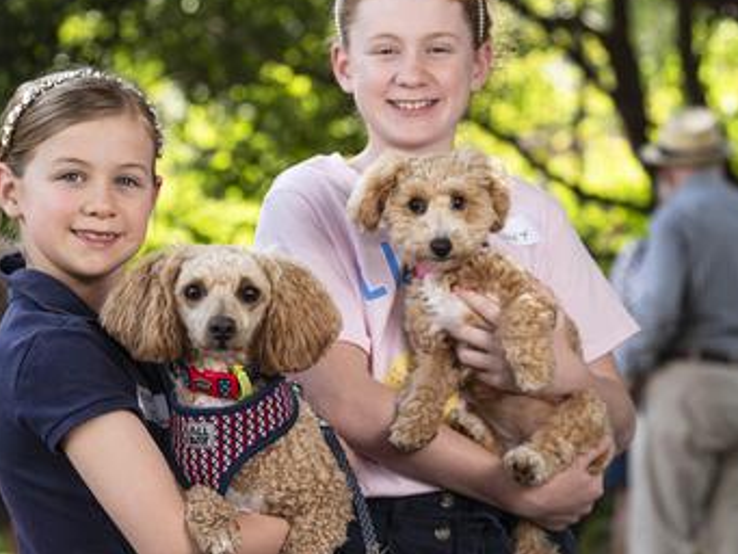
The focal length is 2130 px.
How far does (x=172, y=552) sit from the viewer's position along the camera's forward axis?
2.79m

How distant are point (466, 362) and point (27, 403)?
0.85m

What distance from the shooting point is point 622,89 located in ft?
45.5

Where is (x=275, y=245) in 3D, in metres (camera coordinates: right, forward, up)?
(-0.14, 3.31, 0.05)

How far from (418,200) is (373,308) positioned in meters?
0.20

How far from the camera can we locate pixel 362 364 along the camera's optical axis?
3357 mm

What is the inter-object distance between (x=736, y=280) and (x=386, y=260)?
16.6 ft

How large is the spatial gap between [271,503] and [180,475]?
0.13 m

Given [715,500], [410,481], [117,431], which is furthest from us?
[715,500]

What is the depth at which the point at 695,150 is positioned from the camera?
8551 mm

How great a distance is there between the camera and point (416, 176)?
331 centimetres

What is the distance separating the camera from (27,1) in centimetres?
1209

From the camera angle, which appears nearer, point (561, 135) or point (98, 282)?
point (98, 282)

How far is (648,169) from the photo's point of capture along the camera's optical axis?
1221cm

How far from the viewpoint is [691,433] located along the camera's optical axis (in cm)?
842

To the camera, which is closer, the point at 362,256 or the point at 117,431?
the point at 117,431

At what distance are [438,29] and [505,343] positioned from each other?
20.3 inches

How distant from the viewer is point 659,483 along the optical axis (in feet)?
28.1

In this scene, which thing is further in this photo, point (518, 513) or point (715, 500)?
point (715, 500)

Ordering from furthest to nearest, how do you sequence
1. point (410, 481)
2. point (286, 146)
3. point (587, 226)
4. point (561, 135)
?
point (561, 135), point (587, 226), point (286, 146), point (410, 481)

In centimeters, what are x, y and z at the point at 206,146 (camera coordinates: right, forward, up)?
(-105, 1377, 85)

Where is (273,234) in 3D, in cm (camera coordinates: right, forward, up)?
(-15, 337, 7)

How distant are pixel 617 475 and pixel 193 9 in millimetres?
4301
